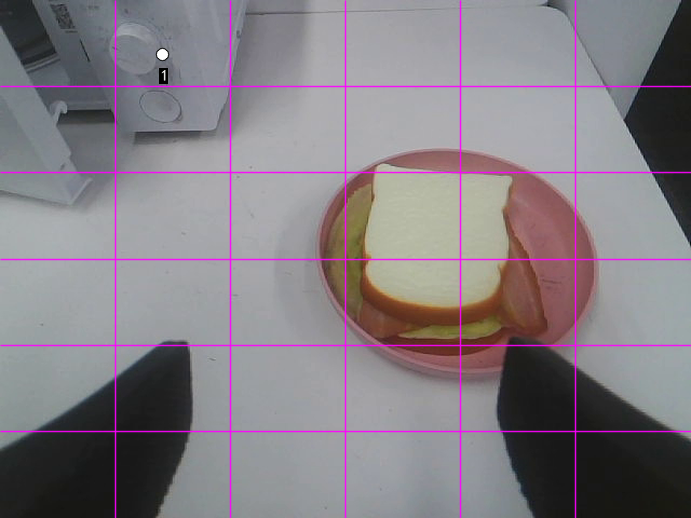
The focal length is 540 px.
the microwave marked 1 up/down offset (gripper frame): 6 cm up
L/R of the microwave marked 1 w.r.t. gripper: Left
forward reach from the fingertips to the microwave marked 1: 38 cm
